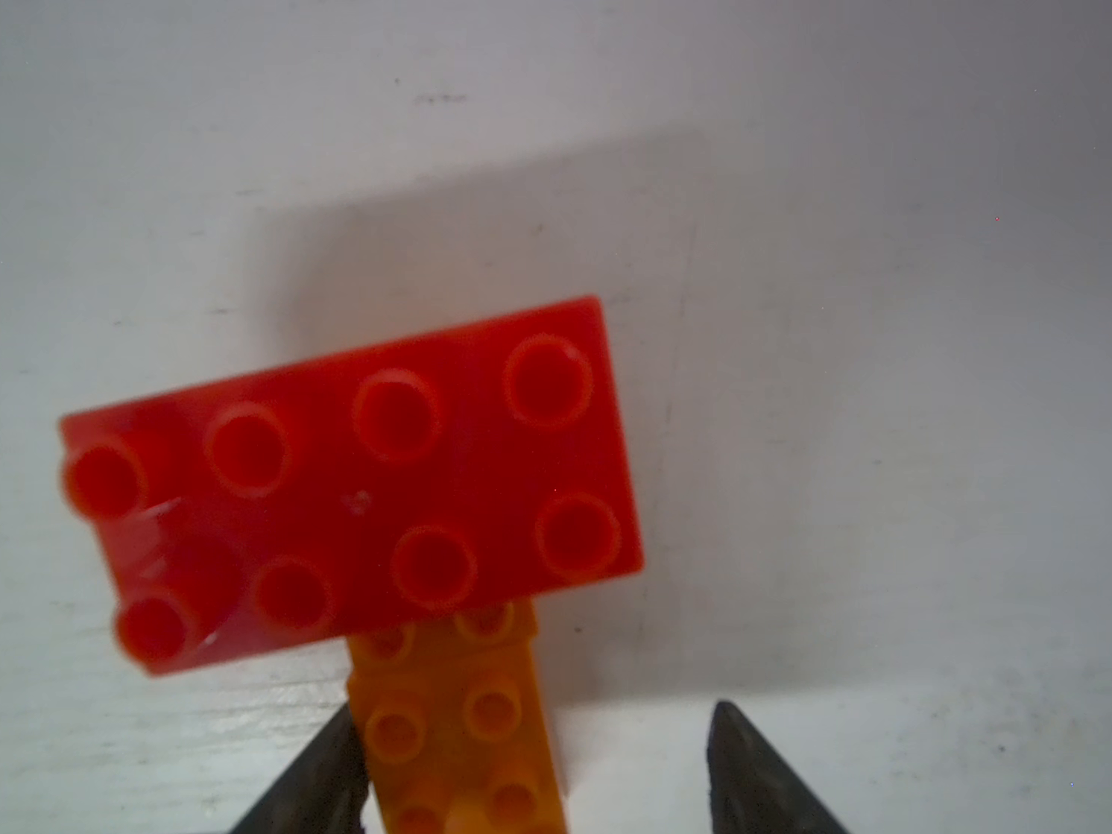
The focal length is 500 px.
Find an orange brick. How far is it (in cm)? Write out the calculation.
Location: (468, 744)
Edges: (368, 774), (550, 746)
Span in the image = √((550 − 368)² + (774 − 746)²) = 184 px
Physical span ≈ 3.0 cm
Depth = focal length × physical span / span in the image = 500 × 3.0 / 184 = 8.2 cm
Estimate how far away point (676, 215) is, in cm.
9.3
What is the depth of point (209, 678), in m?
0.10
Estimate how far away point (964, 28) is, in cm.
9.1
